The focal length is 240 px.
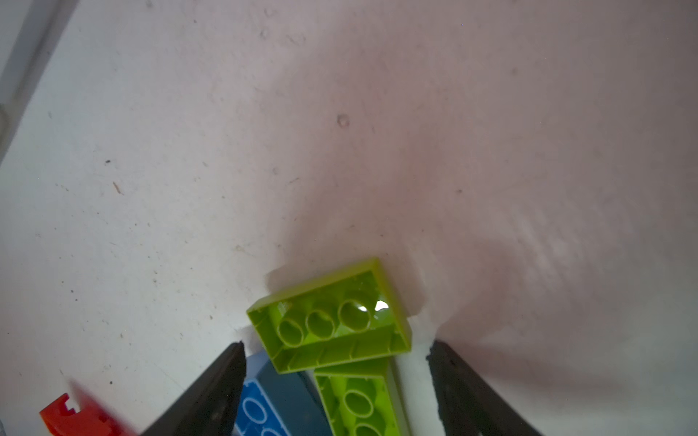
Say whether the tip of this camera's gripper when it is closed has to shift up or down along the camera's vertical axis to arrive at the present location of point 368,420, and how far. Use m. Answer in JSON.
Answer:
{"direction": "down", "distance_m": 0.031}

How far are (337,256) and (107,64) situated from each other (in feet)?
0.467

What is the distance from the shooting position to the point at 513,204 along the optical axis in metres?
0.075

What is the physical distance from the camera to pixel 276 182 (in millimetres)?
103

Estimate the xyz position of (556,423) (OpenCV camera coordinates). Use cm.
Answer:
(7.9, 6.9, 8.7)

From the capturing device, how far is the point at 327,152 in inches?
3.62

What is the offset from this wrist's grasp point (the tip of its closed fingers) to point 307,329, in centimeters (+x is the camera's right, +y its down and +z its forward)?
(-1.1, -0.5, 1.1)

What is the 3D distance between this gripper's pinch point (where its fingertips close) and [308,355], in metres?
0.018

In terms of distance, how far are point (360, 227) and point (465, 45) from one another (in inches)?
2.45

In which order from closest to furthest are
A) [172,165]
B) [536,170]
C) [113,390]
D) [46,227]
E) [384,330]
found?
[536,170] → [384,330] → [172,165] → [46,227] → [113,390]

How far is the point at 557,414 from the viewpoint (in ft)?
0.283

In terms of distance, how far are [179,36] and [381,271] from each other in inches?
4.81

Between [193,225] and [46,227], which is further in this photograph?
[46,227]

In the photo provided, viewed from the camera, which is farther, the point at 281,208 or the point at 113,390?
the point at 113,390

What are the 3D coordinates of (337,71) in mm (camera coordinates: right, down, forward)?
(1, -47, 84)

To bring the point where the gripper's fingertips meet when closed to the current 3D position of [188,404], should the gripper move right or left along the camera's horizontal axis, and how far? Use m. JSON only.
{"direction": "left", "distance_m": 0.037}

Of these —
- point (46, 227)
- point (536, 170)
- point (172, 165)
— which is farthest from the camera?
point (46, 227)

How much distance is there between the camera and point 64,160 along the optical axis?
0.500ft

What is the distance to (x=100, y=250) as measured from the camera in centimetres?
16.3

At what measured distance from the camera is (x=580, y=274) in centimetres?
7.4

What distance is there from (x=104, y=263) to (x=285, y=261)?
0.144 meters

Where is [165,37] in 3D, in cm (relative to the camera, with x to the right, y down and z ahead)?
(-7.2, -7.1, 10.4)

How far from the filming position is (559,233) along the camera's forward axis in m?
0.073

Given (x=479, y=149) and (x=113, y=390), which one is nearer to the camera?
(x=479, y=149)

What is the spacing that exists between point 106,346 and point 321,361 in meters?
0.205

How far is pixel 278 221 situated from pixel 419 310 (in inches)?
2.66

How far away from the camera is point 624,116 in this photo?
0.204 feet
